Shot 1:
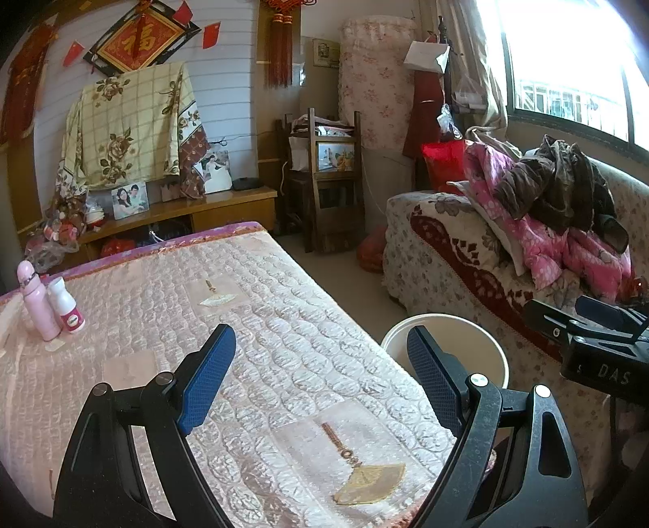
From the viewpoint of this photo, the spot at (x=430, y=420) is 21.7cm away.
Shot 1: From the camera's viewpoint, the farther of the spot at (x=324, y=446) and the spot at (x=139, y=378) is the spot at (x=139, y=378).
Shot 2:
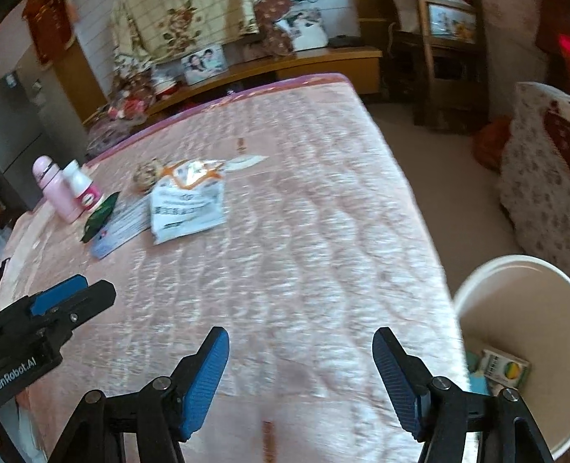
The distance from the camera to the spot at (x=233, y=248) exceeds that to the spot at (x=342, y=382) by 9.7cm.
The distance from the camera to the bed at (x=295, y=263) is 20.0cm.
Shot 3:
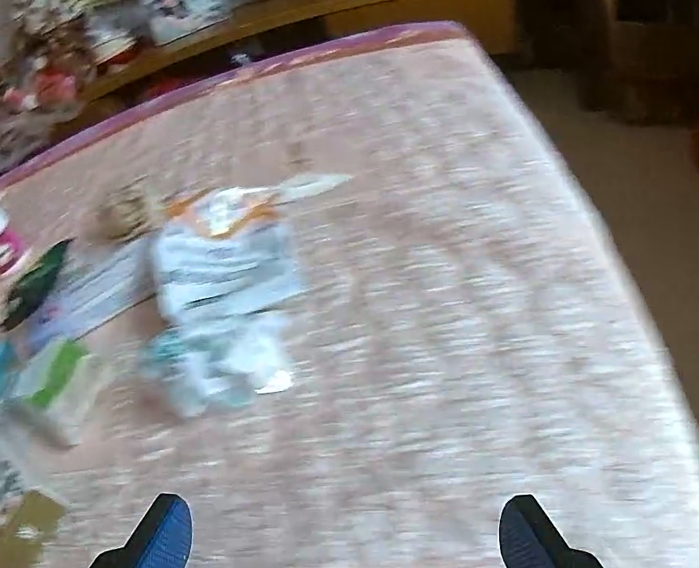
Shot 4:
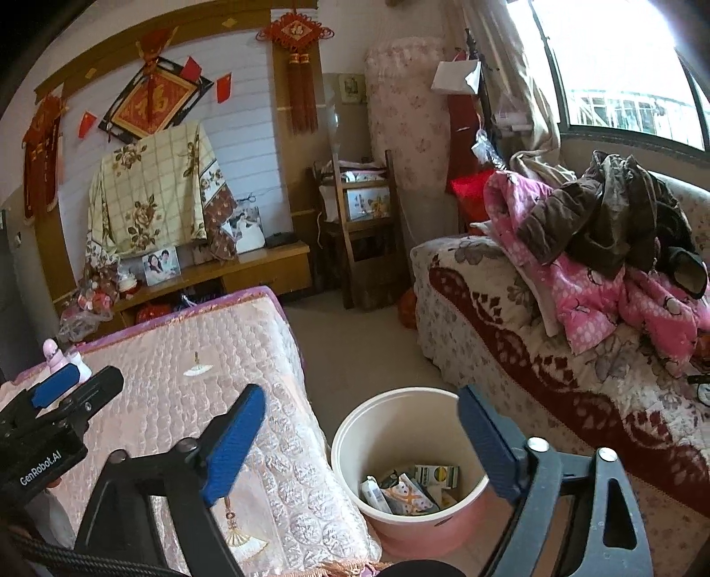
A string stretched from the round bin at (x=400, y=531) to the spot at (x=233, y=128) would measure 205.8cm.
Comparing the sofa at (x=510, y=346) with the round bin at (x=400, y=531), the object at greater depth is the sofa.
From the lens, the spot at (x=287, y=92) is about 135.2cm away.
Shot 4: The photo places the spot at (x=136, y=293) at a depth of 126.9cm.
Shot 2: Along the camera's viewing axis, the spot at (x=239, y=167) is 32.2cm out.
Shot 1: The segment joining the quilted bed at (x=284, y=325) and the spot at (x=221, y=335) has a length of 27.5cm.
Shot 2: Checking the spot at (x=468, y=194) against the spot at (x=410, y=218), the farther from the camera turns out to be the spot at (x=468, y=194).
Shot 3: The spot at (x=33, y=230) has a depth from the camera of 48.9cm.
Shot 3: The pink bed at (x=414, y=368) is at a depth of 22.5cm.
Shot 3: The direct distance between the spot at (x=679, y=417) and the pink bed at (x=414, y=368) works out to 12.6cm.
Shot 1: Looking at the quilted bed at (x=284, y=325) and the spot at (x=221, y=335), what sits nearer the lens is the spot at (x=221, y=335).
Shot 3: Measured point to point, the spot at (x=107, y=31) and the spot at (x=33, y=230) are 118.7cm apart.
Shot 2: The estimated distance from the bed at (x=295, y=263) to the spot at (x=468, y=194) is 90.1cm.
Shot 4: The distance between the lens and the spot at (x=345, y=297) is 165.0cm.
